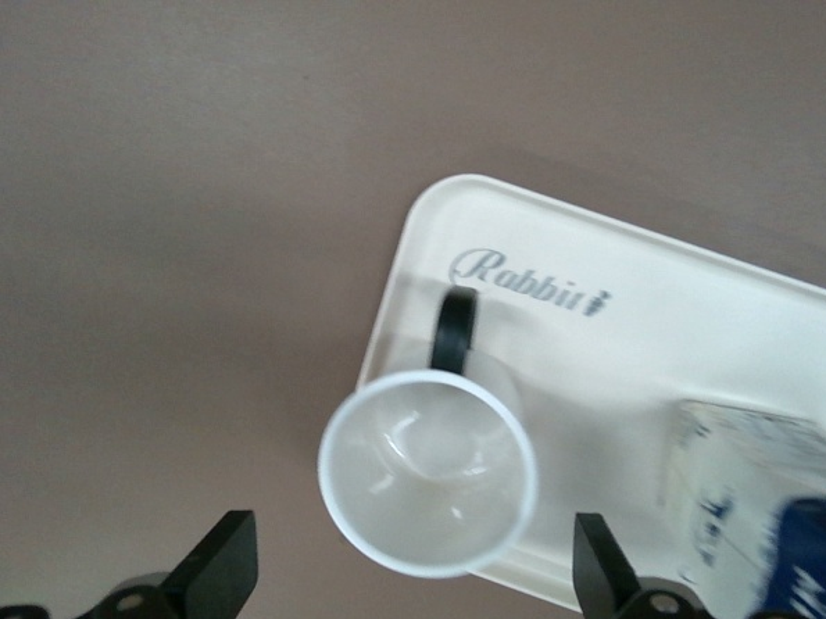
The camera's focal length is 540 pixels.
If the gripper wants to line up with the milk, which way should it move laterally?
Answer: right
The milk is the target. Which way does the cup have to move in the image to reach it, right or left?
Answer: right
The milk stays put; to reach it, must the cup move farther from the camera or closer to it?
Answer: closer
